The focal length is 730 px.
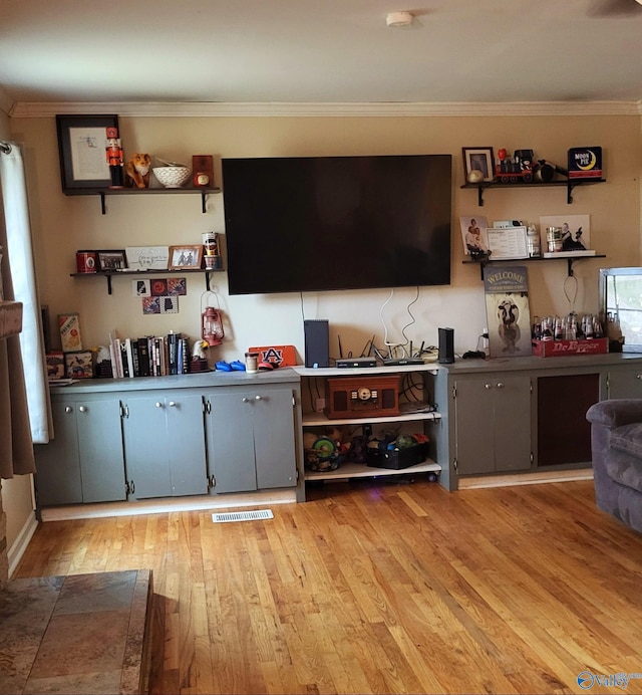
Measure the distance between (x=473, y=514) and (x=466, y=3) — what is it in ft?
8.43

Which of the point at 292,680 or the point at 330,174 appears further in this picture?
the point at 330,174

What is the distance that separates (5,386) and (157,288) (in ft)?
5.50

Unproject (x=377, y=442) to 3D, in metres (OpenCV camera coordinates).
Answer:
(0.36, 0.60, 4.65)

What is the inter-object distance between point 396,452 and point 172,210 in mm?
2049

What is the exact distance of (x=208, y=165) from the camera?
446 cm

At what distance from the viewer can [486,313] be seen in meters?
4.89

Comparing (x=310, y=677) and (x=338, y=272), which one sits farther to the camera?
(x=338, y=272)

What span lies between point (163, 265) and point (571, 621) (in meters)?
3.01

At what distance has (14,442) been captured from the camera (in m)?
3.21

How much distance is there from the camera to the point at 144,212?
14.8ft

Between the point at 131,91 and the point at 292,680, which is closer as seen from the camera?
the point at 292,680

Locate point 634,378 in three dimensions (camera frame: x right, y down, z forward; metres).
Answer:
(1.96, 0.19, 4.56)

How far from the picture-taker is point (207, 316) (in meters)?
4.56

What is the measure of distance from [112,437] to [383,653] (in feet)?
6.98

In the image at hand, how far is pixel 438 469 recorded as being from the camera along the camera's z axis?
457 cm

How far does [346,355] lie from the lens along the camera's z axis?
4.77 m

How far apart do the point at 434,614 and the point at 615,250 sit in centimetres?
315

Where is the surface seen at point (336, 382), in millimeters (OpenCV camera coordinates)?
(96, 214, 4516)

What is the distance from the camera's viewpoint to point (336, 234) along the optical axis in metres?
4.56

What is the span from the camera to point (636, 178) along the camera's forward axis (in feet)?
16.4
